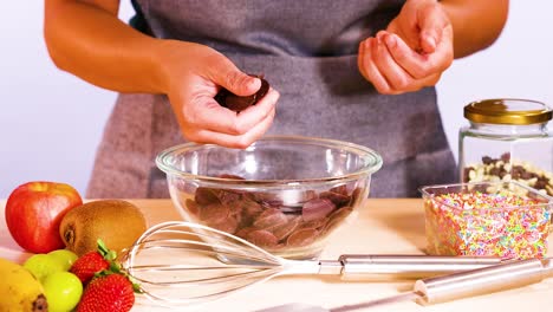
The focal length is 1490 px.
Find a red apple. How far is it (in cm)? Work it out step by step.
Position in the image: (39, 214)
Edge pixels: (19, 245), (59, 183)
Apparent size = sqrt((59 - 19)**2 + (245 - 183)**2) = 74 px
True size ~ 6.0 cm
Distance from the camera = focal length * true size / apparent size = 1490 * 6.0 / 74 = 120.8 cm
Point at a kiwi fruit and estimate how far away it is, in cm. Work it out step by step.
Position in the image: (102, 226)
Edge pixels: (59, 232), (144, 220)
Apparent size = sqrt((144 - 59)**2 + (232 - 220)**2) = 86 px
True size ~ 6.9 cm
Distance from the camera = focal length * true size / apparent size = 1490 * 6.9 / 86 = 119.5 cm
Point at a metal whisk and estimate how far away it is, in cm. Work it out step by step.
Position in the image: (246, 264)
Edge pixels: (122, 264), (494, 264)
Apparent size = 494 - 122 = 372 px
True size ~ 29.4 cm
Distance from the camera = focal length * true size / apparent size = 1490 * 29.4 / 372 = 117.8 cm
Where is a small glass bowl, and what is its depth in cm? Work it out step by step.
Position in the image: (272, 188)
Edge pixels: (168, 183), (366, 190)
Apparent size = sqrt((366 - 168)**2 + (190 - 183)**2) = 198 px
True size ~ 15.9 cm
Distance from the camera = focal length * true size / apparent size = 1490 * 15.9 / 198 = 119.7 cm
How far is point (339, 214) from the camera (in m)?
1.198
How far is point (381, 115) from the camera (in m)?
1.500
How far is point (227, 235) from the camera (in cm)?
117.3
